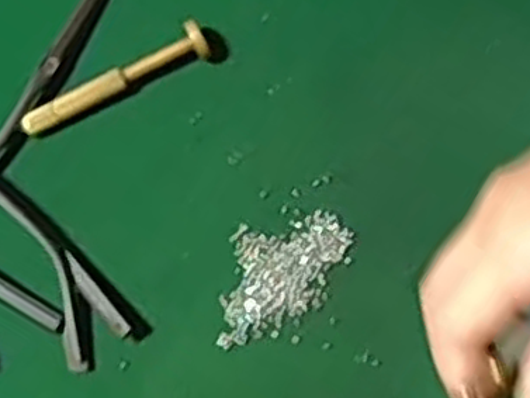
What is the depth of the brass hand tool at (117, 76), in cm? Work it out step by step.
Opposite edges: (20, 128), (207, 35)
True size across the line of sight ≈ 7.8 cm
Size in pixels = sqrt((207 - 20)^2 + (128 - 35)^2) = 209 px
Focal length ≈ 910 px
Distance = focal length * true size / size in pixels = 910 * 7.8 / 209 = 34.0 cm
